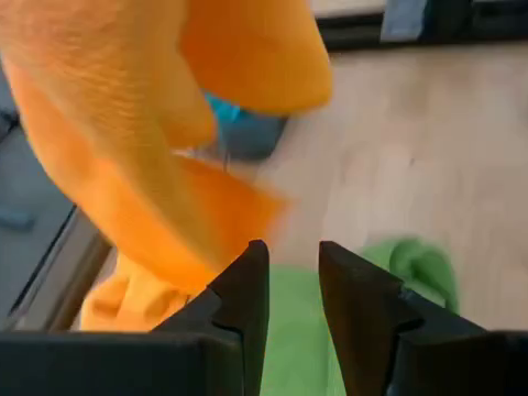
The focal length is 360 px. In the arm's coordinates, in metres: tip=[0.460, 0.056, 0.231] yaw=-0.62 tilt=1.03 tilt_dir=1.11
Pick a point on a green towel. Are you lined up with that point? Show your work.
Green towel: pixel (303, 369)
Going straight down, the gripper lands at: (347, 395)
Offset right in the image: about -0.029 m
Offset up in the image: about 0.013 m
Image right, in the arm's axes = (cos(yaw), sin(yaw)) = (cos(-0.62), sin(-0.62)) = (0.814, -0.581)
Image up, in the arm's axes = (-sin(yaw), cos(yaw)) = (0.581, 0.814)
Move = offset right * image right + offset up * image up = -0.029 * (0.814, -0.581) + 0.013 * (0.581, 0.814) = (-0.016, 0.027) m
New position = tip + move = (0.460, 0.056) + (-0.016, 0.027) = (0.444, 0.083) m
Distance to move = sqrt((-0.016)^2 + 0.027^2) = 0.031 m
Lined up (within 0.02 m)? 0.031 >= 0.02, so no
